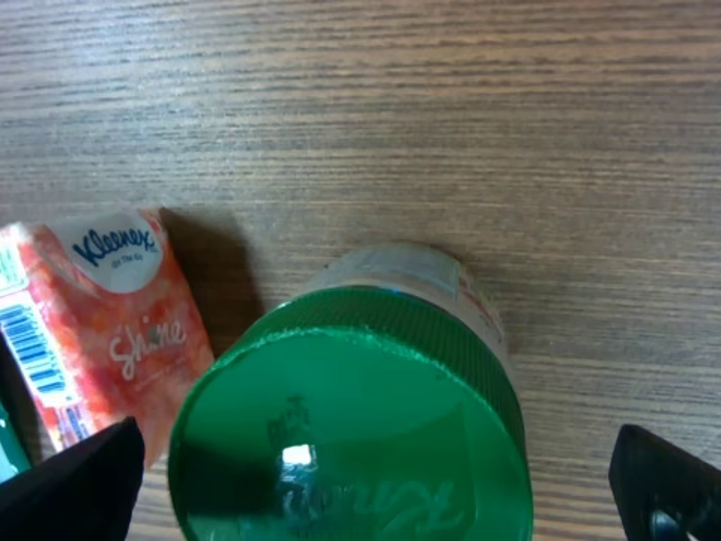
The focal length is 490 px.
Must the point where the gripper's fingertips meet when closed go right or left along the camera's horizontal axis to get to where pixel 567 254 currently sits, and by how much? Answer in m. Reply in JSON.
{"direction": "right", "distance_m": 0.060}

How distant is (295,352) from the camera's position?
8.0 cm

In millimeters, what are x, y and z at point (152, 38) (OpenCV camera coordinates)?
(-68, -76, 160)

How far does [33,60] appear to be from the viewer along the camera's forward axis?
0.17 m

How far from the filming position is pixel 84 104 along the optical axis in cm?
17.0

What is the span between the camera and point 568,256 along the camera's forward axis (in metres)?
0.15

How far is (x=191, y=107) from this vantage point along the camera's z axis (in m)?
0.16

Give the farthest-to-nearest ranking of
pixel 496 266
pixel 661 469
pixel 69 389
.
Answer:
pixel 496 266, pixel 69 389, pixel 661 469

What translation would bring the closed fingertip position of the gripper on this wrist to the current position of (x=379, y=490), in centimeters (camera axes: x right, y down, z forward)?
(0.0, 0.3, -1.2)

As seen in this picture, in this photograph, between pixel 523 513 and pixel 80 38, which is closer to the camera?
pixel 523 513

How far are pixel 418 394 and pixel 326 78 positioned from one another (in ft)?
0.36

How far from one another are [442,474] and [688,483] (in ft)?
0.12

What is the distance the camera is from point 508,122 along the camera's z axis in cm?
14.3

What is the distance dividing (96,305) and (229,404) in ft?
0.23

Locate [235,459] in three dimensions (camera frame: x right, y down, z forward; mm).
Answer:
(-22, 34, 87)

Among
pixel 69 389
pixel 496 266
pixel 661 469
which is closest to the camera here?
pixel 661 469

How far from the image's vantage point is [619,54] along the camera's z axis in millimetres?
132

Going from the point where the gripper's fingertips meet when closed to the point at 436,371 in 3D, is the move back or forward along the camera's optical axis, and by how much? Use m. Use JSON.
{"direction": "back", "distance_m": 0.019}

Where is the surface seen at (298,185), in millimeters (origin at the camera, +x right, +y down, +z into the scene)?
(-20, -28, 160)

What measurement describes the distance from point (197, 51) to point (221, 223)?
5.6cm

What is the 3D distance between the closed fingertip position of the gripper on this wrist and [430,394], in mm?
25

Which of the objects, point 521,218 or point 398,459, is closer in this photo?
point 398,459

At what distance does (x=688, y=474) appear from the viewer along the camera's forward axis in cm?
7.1

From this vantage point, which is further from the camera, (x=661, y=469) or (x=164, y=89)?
(x=164, y=89)

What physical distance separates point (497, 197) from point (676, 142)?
0.05m

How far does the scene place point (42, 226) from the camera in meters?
0.13

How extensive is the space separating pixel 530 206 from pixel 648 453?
8.3 cm
